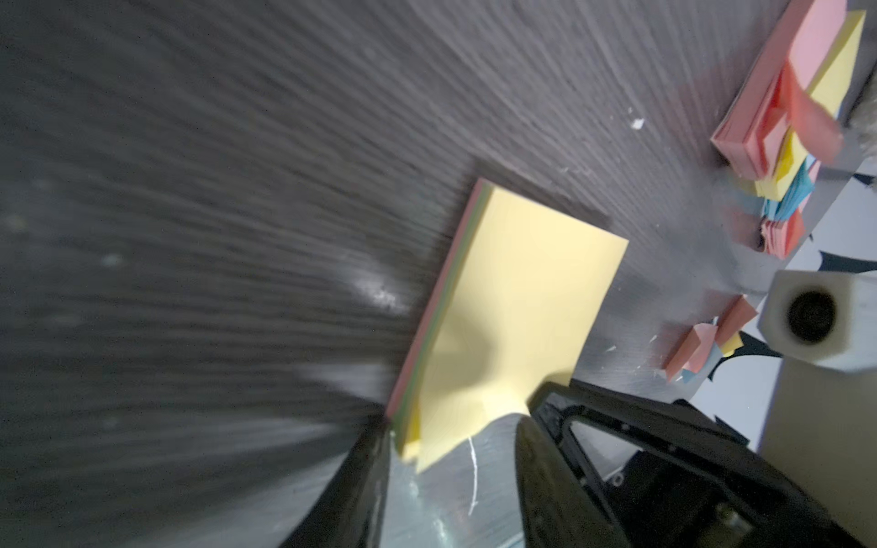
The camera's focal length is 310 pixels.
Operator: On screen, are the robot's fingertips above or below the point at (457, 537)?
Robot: above
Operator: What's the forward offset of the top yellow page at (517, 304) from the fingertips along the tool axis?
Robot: ~1.6 cm
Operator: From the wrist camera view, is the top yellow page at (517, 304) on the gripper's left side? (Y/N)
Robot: N
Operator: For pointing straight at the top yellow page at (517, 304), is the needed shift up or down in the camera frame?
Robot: up
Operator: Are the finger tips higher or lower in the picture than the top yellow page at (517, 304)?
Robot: lower
